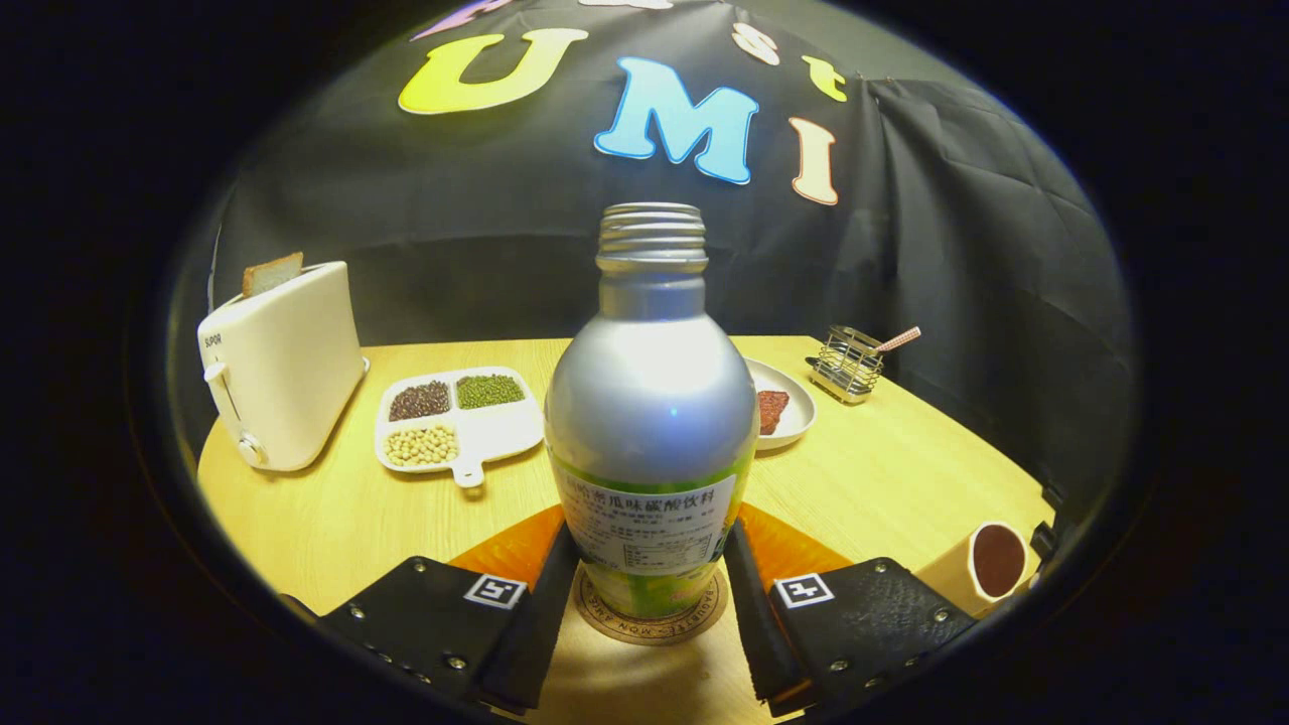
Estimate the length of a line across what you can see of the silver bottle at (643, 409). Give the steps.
Real size ≈ 5.8 cm
Opposite edges: (546, 436), (752, 380)
Size in pixels = √((752 - 546)² + (436 - 380)²) = 213 px
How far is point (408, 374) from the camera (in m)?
0.32
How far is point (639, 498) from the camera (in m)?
0.08
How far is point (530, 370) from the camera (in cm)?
37.9
